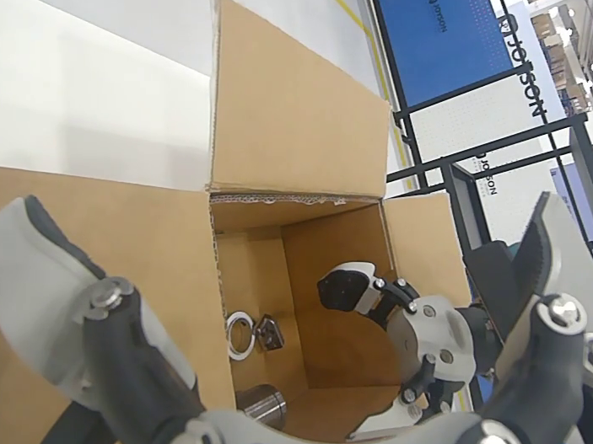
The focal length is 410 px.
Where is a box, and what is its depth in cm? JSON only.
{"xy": [278, 146], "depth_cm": 30.8}
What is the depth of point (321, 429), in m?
0.41
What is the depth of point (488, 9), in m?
3.23
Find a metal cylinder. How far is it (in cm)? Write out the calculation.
Location: (260, 402)
Edge pixels: (241, 392), (286, 414)
Span in the image = sqrt((286 - 241)^2 + (414 - 392)^2) = 50 px
True span ≈ 5.0 cm
Depth = focal length * true span / span in the image = 410 * 5.0 / 50 = 41.0 cm
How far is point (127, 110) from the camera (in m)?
0.39
